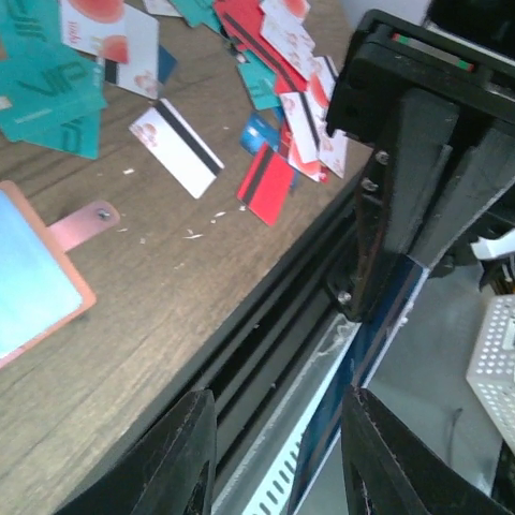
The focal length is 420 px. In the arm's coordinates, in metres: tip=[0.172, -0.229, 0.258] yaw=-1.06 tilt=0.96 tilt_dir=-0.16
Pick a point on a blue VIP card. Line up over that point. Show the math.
Blue VIP card: at (259, 133)
Going straight down, the gripper lands at: (30, 389)
Error right in the picture ~ 0.193 m
Error up in the picture ~ 0.268 m
Picture right, in the arm's axes = (cos(yaw), sin(yaw)) = (cos(-1.06), sin(-1.06)) = (0.489, -0.872)
Picture up, in the arm's axes = (-sin(yaw), cos(yaw)) = (0.872, 0.489)
Move = error right * picture right + error up * picture up = 0.193 * (0.489, -0.872) + 0.268 * (0.872, 0.489) = (0.328, -0.037) m
New position = tip + move = (0.172, -0.229) + (0.328, -0.037) = (0.500, -0.266) m
Distance to move = sqrt(0.328**2 + (-0.037)**2) = 0.330 m
Lined up already (within 0.02 m)? 0.330 >= 0.02, so no
